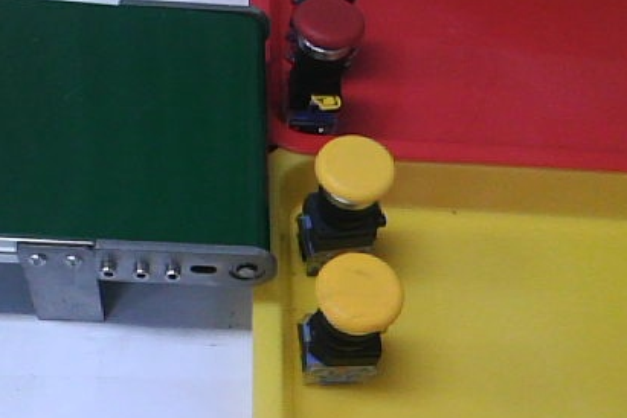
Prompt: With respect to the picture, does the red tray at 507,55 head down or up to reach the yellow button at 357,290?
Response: down

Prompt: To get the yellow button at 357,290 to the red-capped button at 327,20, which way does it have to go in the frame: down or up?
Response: up

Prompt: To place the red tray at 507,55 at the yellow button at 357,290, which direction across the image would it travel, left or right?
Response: left

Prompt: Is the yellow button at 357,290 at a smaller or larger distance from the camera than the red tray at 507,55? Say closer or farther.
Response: closer

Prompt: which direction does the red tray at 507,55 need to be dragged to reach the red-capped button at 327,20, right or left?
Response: left

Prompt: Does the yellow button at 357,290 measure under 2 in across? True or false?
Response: true

